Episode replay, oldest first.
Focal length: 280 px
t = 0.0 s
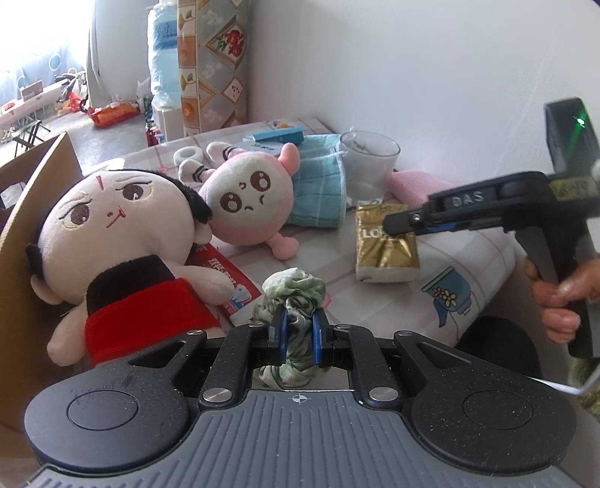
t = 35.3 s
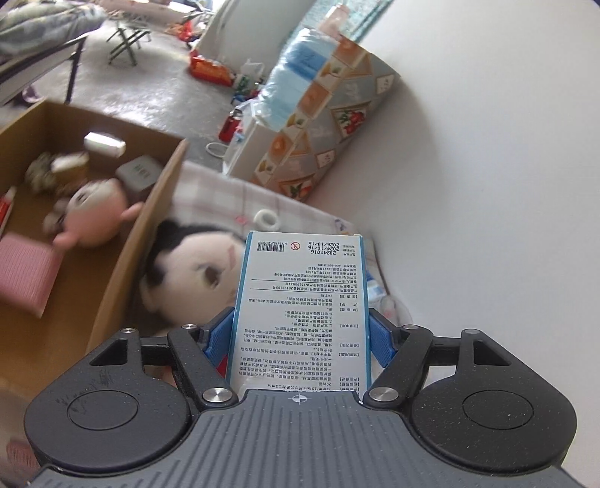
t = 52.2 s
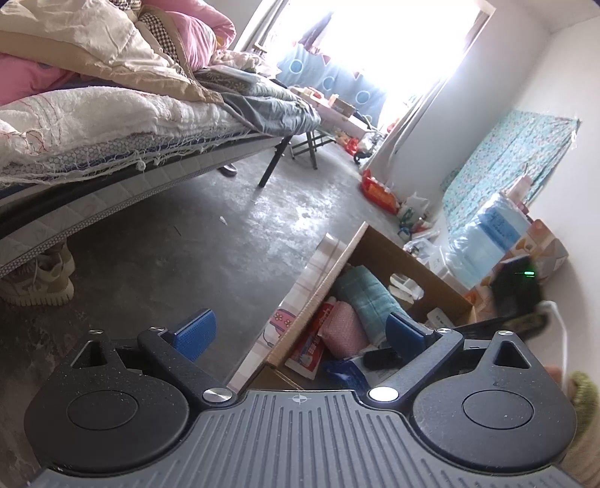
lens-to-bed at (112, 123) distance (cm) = 31.1
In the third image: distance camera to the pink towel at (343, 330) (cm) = 35.1
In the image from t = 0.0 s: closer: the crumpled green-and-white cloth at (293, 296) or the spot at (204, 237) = crumpled green-and-white cloth at (293, 296)
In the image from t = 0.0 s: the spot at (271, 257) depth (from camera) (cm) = 26.8
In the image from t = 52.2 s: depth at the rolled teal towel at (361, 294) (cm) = 40.8
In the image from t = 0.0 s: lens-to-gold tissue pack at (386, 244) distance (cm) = 22.2
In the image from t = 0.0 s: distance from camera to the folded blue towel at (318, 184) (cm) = 29.8
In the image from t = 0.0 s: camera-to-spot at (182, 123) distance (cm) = 82.6
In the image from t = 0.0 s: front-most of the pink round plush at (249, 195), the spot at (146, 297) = spot at (146, 297)
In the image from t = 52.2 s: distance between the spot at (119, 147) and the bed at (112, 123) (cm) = 4.1
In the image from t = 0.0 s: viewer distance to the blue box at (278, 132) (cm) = 33.2
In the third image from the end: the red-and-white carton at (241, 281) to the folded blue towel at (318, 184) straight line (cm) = 13.6
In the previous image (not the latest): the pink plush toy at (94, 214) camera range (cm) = 25.2
